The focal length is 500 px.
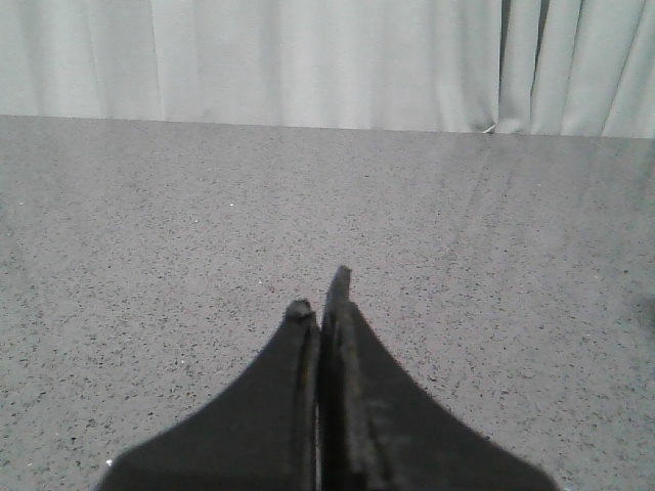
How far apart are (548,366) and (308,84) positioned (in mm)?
552

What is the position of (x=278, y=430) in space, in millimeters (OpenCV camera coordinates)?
(-6, 26, 63)

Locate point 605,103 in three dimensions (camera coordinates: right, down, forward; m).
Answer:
(0.436, -0.187, 0.797)

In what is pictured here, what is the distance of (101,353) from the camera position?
1.148ft

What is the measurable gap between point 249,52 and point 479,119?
1.226ft

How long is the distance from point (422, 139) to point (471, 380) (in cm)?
48.9

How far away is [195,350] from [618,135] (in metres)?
0.77

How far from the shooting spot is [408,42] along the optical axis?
29.27 inches

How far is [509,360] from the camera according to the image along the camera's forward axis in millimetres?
361

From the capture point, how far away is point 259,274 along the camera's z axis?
440mm

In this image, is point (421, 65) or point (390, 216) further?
point (421, 65)

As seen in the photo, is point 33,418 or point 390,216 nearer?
point 33,418

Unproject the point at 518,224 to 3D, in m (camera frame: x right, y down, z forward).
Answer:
(0.205, 0.002, 0.543)

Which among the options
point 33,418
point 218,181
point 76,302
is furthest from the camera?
point 218,181

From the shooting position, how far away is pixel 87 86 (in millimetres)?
760

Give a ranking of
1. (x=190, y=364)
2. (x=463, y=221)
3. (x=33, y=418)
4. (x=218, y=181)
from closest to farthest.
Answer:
(x=33, y=418)
(x=190, y=364)
(x=463, y=221)
(x=218, y=181)

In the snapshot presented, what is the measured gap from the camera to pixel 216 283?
1.396 ft

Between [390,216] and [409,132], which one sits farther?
[409,132]

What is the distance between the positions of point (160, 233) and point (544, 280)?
36.3 centimetres

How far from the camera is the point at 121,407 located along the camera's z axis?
1.021 ft

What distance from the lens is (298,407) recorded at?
0.07 metres

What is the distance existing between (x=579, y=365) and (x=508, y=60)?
0.53 m

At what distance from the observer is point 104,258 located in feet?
1.48
